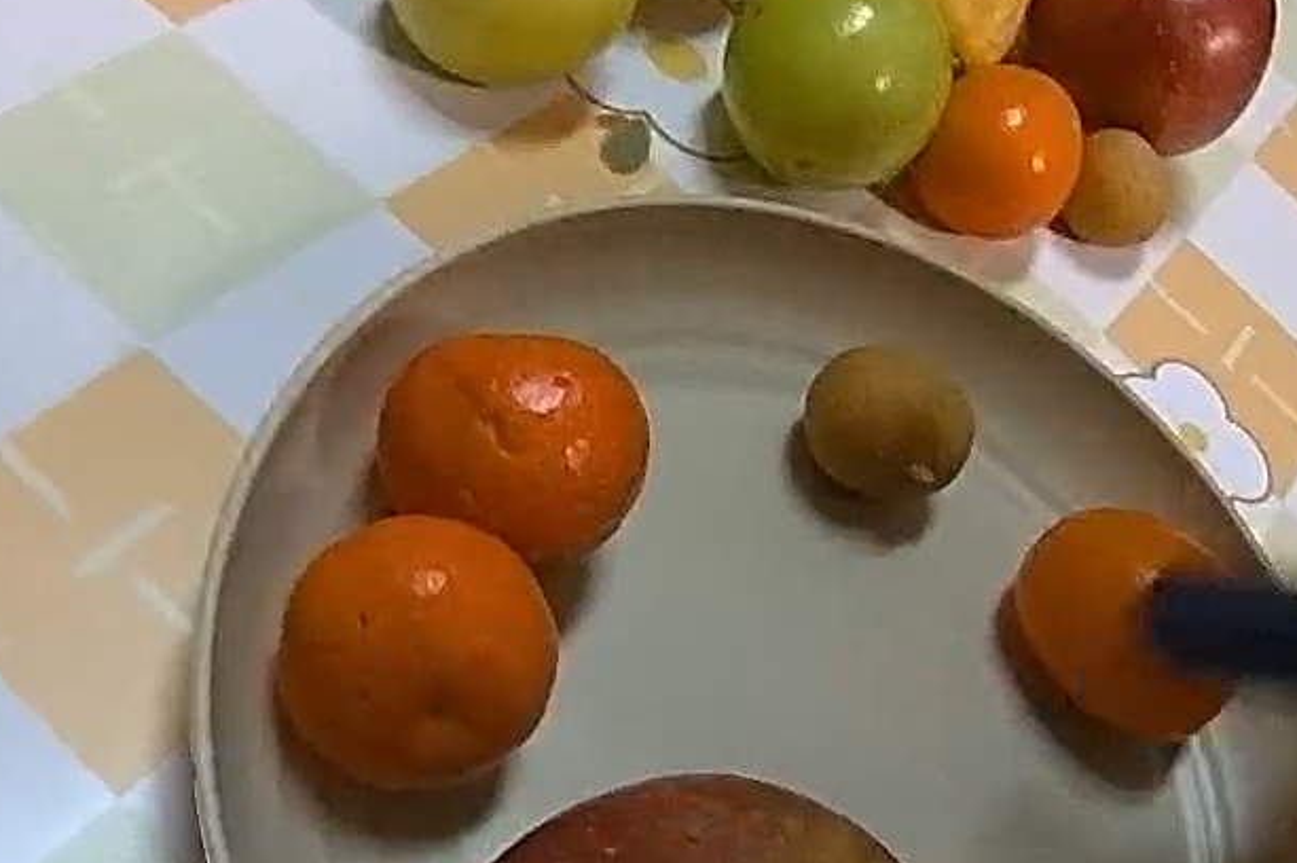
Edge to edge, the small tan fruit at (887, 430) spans 2.9 cm.
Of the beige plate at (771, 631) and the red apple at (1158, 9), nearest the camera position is the beige plate.
